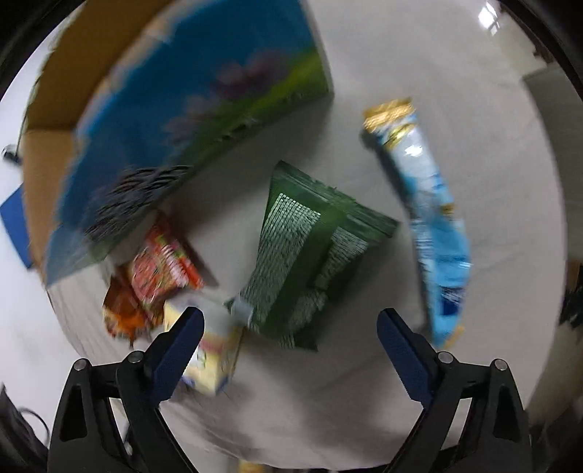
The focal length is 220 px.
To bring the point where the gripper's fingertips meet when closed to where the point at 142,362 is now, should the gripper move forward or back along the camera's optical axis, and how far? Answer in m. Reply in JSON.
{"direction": "back", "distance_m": 0.067}

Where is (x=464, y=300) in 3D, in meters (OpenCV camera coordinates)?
(0.125, 0.039, 0.122)

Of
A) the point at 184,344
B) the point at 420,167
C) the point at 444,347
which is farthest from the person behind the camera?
the point at 444,347

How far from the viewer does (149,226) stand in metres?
0.182

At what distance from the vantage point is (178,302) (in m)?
0.171

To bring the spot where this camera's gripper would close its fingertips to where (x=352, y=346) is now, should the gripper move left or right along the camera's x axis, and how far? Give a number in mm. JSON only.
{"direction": "right", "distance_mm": 46}

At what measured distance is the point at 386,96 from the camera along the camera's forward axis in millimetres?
107

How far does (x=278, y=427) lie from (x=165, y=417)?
309mm

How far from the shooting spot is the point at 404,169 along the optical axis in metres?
0.112

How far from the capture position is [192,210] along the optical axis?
0.535 ft

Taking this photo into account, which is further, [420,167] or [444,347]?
[444,347]

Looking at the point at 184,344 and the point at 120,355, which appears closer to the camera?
the point at 184,344

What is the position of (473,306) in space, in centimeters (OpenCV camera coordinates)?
(13.5, 4.4, 12.1)

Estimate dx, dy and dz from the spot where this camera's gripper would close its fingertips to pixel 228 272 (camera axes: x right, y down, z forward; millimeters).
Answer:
(-48, -17, 39)

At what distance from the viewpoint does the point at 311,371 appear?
0.565 ft

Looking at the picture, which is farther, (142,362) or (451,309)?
(451,309)

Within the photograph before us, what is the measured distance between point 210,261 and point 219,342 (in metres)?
0.066

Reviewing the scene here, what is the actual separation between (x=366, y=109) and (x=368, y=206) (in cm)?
6.1

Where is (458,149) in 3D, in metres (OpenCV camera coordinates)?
(0.106, -0.061, 0.103)

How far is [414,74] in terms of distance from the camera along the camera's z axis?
3.81 inches

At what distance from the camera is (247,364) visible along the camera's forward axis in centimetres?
19.1

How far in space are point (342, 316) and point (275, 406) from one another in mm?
142

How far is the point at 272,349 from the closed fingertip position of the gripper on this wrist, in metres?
0.072

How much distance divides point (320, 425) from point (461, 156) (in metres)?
0.281

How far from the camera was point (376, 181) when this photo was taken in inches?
4.88

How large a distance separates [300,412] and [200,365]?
4.68 inches

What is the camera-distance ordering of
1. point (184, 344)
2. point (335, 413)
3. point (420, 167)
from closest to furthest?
point (184, 344)
point (420, 167)
point (335, 413)
